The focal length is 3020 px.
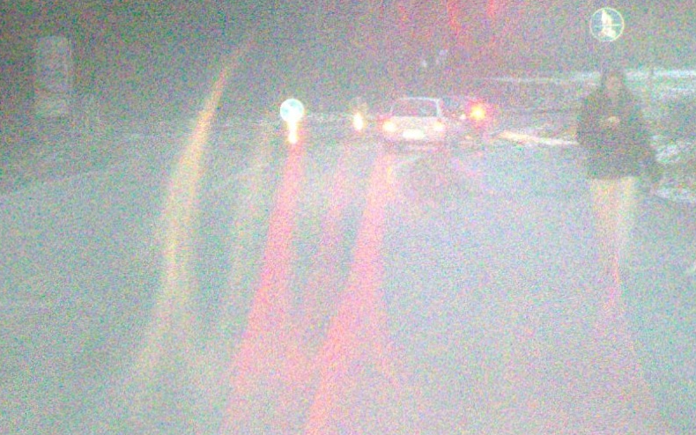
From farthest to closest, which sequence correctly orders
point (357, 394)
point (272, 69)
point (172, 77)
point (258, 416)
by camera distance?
point (272, 69), point (172, 77), point (357, 394), point (258, 416)

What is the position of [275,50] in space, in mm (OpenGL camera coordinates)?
(-1900, 4346, -79029)

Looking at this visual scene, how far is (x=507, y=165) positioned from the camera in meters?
20.2

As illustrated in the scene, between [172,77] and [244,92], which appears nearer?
[172,77]

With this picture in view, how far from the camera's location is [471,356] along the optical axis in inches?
720

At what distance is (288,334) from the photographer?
63.6 feet

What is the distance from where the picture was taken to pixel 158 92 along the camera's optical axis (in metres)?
45.0

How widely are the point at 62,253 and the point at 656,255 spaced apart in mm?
22976

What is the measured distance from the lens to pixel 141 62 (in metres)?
44.7

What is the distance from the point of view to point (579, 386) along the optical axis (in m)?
16.4

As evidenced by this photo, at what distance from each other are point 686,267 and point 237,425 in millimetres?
6798

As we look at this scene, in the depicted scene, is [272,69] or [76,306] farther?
[272,69]

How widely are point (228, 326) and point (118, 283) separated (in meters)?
25.2

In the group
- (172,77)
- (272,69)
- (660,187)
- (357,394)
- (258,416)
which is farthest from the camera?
(272,69)

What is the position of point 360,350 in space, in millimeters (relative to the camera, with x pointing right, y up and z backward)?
(74, -789, -17988)

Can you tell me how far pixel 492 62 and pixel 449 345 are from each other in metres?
2.47

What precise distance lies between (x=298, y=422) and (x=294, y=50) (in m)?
64.7

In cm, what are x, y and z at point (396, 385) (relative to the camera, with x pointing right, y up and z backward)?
(26, -88, -1606)

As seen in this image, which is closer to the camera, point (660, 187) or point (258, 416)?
point (258, 416)

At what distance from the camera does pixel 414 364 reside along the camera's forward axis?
56.6 feet

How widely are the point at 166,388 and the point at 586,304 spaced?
17.0 feet

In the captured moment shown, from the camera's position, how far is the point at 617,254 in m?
23.3

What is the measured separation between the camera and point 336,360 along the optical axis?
1796 cm
